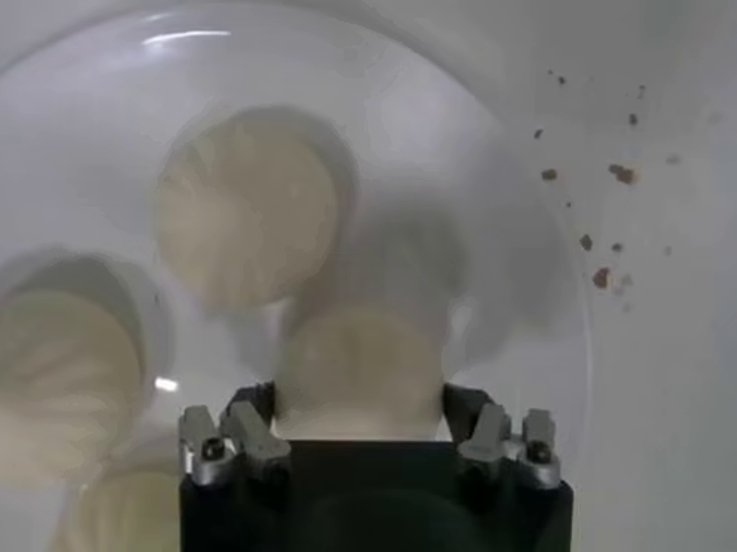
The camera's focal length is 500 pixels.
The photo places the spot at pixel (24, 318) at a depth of 7.6 in.
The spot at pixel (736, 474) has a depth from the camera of 11.3 in.
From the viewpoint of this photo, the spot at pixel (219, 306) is 8.9 in away.
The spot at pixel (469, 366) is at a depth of 9.9 in.
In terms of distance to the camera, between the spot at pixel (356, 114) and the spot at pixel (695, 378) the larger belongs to the spot at pixel (695, 378).
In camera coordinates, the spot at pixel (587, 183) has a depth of 10.6 in.
